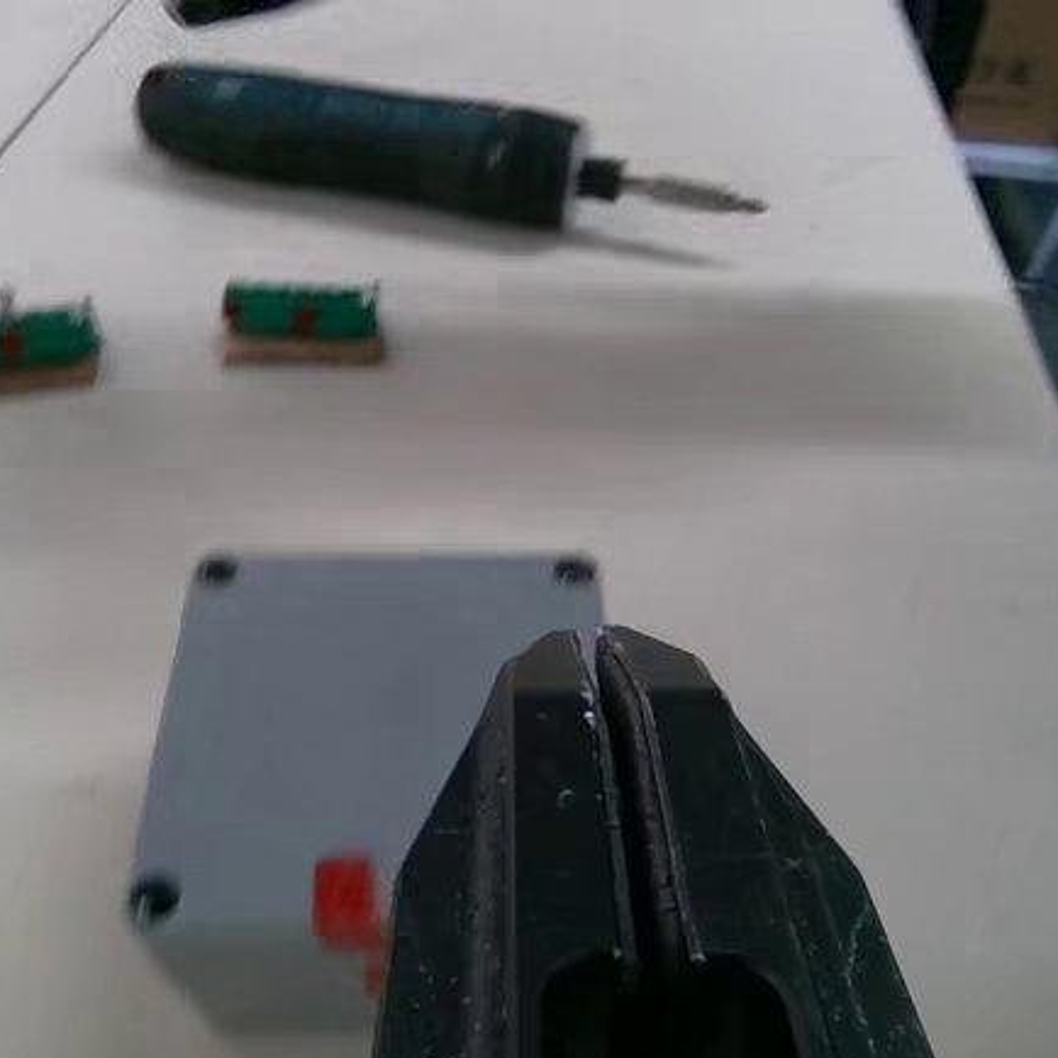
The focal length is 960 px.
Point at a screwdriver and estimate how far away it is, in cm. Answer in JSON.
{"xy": [483, 159], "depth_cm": 32.2}
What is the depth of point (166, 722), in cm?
15.7
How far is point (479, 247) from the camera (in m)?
0.340
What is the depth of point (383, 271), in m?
0.328
